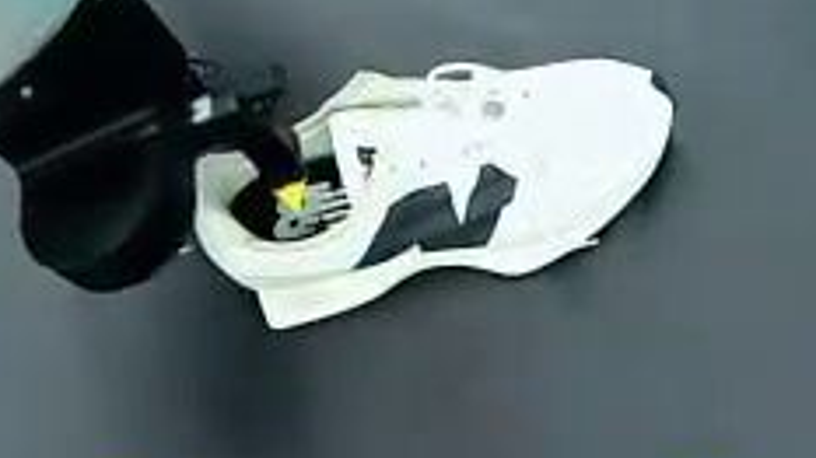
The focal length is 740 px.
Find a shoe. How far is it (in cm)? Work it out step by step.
Pixel: (471, 166)
Edges: (412, 77), (456, 268)
Apparent size = √((456 − 412)² + (268 − 77)²) = 196 px
True size ≈ 11.2 cm
Depth = focal length × true size / apparent size = 740 × 11.2 / 196 = 42.3 cm
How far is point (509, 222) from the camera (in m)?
0.412
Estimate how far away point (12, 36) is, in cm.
18.9
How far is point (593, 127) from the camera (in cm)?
42.1
